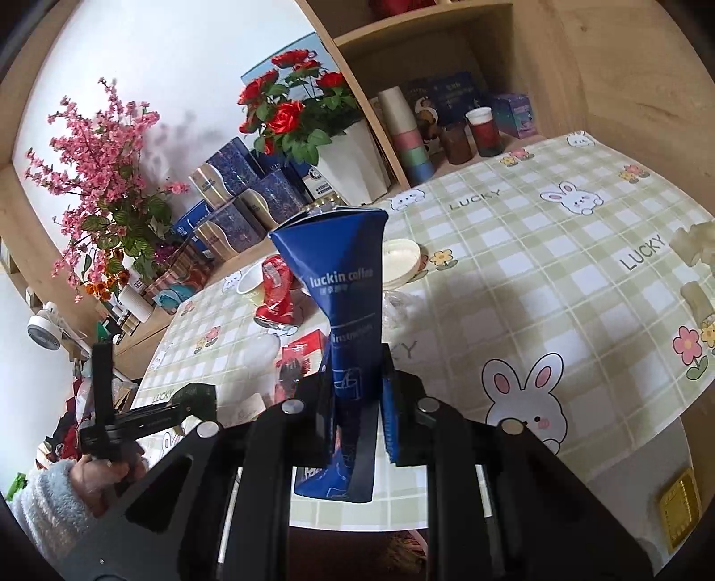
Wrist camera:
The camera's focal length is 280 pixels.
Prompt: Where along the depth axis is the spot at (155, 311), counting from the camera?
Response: About 1.05 metres.

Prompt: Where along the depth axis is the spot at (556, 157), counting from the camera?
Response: About 0.39 metres.

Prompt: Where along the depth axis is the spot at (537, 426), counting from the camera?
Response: About 0.16 metres.

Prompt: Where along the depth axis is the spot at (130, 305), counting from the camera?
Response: About 0.99 metres.

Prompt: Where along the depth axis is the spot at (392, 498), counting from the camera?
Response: About 0.17 metres.

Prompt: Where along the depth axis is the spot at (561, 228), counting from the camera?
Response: About 0.27 metres.

